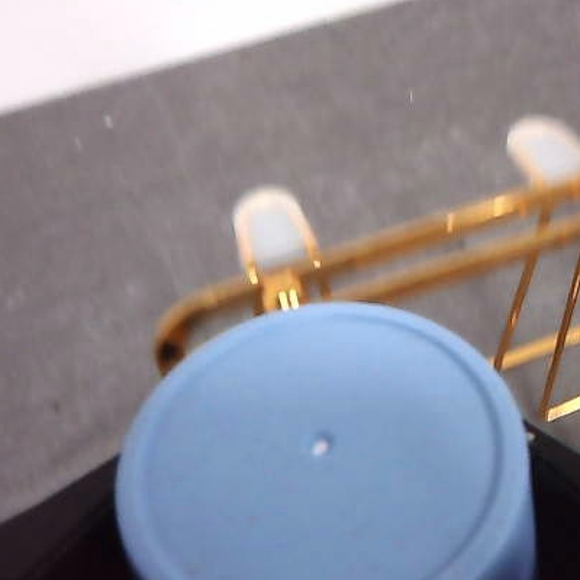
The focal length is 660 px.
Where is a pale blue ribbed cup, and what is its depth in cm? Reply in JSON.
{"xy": [325, 470], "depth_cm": 8.7}
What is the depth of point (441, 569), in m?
0.077
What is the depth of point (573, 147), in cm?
18.3
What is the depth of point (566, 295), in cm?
34.9
